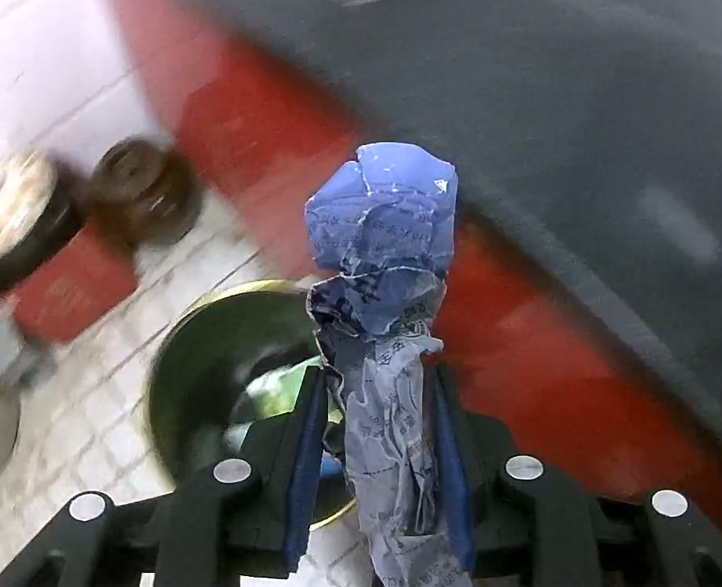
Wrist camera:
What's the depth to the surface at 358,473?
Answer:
About 10.5 cm
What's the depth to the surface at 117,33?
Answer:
About 75.4 cm
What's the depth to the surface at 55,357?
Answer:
About 93.1 cm
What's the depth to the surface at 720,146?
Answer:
About 23.0 cm
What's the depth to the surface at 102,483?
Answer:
About 83.6 cm
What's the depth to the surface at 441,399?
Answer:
About 10.6 cm
